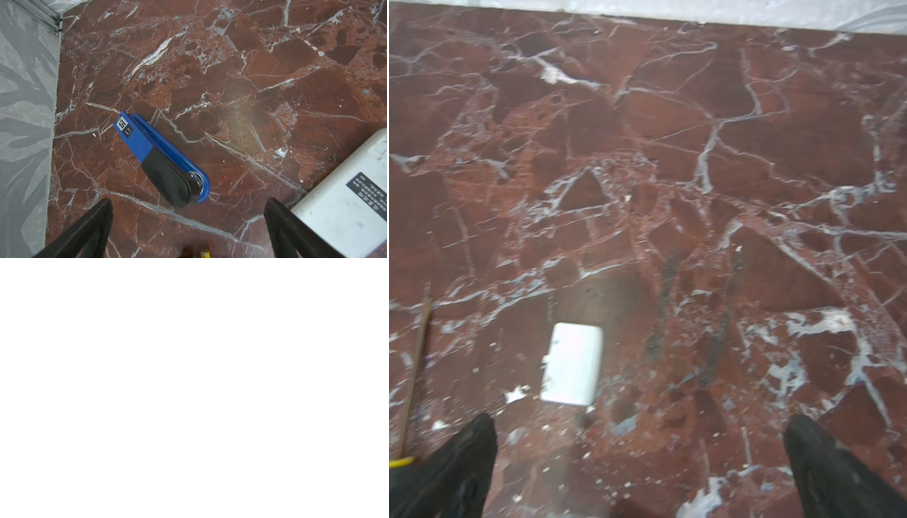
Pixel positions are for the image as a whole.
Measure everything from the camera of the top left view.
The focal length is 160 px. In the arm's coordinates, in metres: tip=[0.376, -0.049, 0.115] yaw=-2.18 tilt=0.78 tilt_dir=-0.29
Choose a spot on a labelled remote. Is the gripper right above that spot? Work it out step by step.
Labelled remote: pixel (356, 191)
Going straight down, the gripper lands at: (212, 186)
Gap right in the picture ≈ 0.136 m
Gap up in the picture ≈ 0.000 m
Picture right, in the arm's axes = (cos(yaw), sin(yaw)) = (cos(-2.18), sin(-2.18)) = (-0.572, -0.820)
Picture up, in the arm's axes = (-sin(yaw), cos(yaw)) = (0.820, -0.572)
Move = gap right × picture right + gap up × picture up = 0.136 × (-0.572, -0.820) + 0.000 × (0.820, -0.572) = (-0.078, -0.112) m
Target = tip + move = (0.376, -0.049) + (-0.078, -0.112) = (0.298, -0.161) m
Distance to move = √((-0.078)² + (-0.112)²) = 0.136 m
Lined up (within 0.02 m)? 0.136 ≥ 0.02, so no
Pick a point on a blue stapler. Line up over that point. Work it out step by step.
Blue stapler: pixel (159, 158)
Going straight down, the gripper lands at: (212, 186)
Gap right in the picture ≈ -0.046 m
Gap up in the picture ≈ 0.030 m
Picture right, in the arm's axes = (cos(yaw), sin(yaw)) = (cos(-2.18), sin(-2.18)) = (-0.572, -0.820)
Picture up, in the arm's axes = (-sin(yaw), cos(yaw)) = (0.820, -0.572)
Move = gap right × picture right + gap up × picture up = -0.046 × (-0.572, -0.820) + 0.030 × (0.820, -0.572) = (0.051, 0.021) m
Target = tip + move = (0.376, -0.049) + (0.051, 0.021) = (0.427, -0.028) m
Distance to move = √(0.051² + 0.021²) = 0.055 m
Lined up already (within 0.02 m)? 0.055 ≥ 0.02, so no
